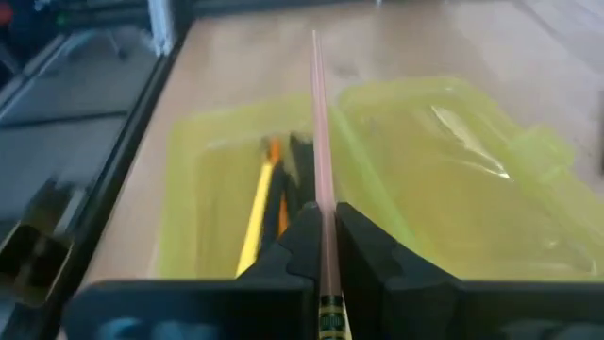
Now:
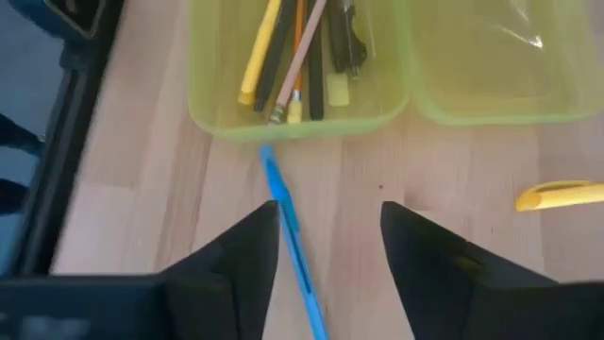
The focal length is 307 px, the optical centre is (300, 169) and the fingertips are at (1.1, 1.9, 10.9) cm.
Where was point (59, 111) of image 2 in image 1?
out of view
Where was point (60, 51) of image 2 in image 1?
[4, 326]
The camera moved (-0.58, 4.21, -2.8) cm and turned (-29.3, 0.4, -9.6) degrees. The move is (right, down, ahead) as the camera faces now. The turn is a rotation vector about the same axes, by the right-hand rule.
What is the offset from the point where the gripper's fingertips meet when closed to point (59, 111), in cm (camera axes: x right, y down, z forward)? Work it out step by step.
In image 1: out of view, so can't triangulate
Depth by eye ≈ 21.7 cm
Right of the camera ≈ -17.3 cm
Down from the camera ≈ -4.1 cm
Offset = (right, down, depth) - fingertips = (-17.3, -4.1, 21.7) - (1.1, 1.9, 10.9) = (-18.4, -6.0, 10.8) cm
If I closed now, would that point be between the fingertips? no
